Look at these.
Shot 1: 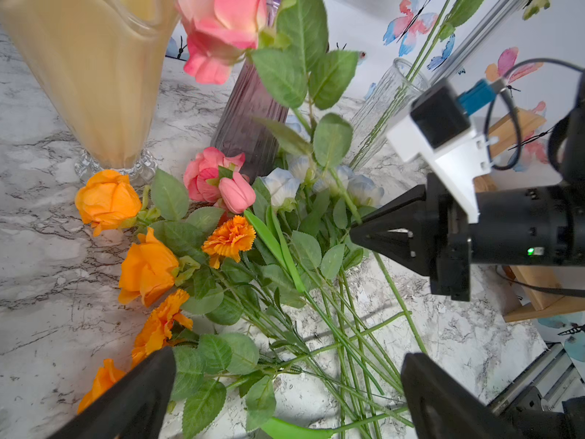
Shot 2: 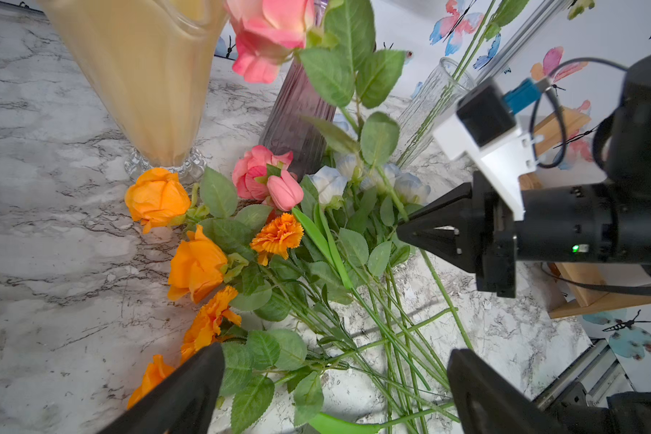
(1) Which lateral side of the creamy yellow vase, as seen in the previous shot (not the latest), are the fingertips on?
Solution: Right
